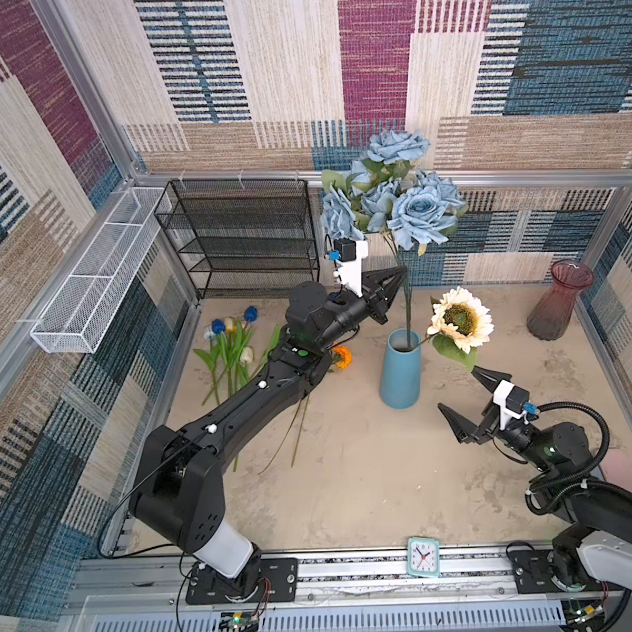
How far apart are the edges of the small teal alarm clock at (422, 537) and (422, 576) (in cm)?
6.4
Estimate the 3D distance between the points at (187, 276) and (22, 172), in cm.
54.5
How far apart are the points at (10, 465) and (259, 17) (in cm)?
86.5
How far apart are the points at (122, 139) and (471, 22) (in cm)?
76.8
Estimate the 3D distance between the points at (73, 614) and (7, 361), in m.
0.48
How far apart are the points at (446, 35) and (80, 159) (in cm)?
76.0
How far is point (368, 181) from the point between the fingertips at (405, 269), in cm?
16.4
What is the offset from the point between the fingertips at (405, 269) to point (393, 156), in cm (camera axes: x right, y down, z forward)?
-2.8, -14.8, -12.3
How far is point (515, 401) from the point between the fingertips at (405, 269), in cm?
28.7
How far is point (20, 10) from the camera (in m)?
0.66
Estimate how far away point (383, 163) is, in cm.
60.5
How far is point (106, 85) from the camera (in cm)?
81.1
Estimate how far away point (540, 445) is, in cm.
64.1
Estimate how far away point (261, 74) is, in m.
0.80
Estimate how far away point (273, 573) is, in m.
0.75
